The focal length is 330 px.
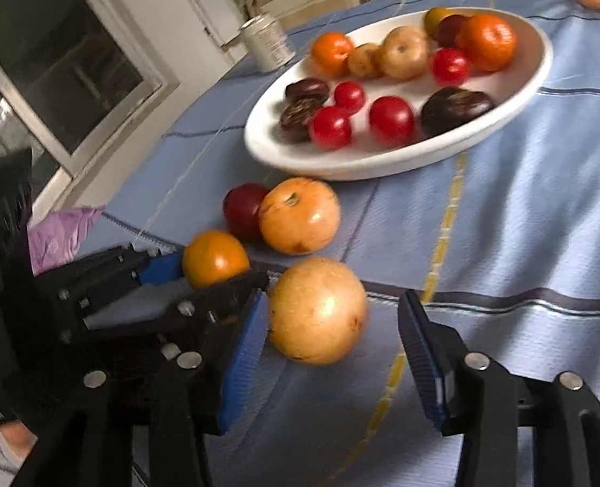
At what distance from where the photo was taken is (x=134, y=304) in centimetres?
26.1

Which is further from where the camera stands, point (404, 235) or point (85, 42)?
point (85, 42)

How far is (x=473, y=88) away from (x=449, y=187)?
3.77 inches

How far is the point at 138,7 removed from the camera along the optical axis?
1026 millimetres

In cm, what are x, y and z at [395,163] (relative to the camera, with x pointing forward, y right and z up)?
(15.3, 4.7, 3.9)

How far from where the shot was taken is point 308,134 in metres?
0.243

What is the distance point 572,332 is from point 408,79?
227mm

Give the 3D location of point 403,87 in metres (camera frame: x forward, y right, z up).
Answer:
(0.239, 0.083, 0.127)

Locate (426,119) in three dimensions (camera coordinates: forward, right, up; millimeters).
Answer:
(170, 72, 71)

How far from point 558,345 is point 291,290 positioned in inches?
4.29

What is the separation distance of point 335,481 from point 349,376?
4.9cm

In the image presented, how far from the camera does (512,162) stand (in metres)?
0.151

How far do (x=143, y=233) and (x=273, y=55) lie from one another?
320mm

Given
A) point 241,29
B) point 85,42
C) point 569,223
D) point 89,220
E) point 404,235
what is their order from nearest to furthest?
point 569,223 → point 404,235 → point 241,29 → point 89,220 → point 85,42

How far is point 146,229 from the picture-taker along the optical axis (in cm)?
33.9

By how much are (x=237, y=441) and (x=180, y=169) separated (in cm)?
33.3

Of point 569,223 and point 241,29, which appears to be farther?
point 241,29

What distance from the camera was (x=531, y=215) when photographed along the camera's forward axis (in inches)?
5.12

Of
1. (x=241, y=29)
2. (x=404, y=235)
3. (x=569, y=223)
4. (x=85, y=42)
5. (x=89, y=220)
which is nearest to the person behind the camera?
(x=569, y=223)

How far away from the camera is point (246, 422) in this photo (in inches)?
5.77

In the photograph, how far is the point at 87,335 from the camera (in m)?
0.119

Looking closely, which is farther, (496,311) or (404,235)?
(404,235)

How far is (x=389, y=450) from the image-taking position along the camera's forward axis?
10.7cm
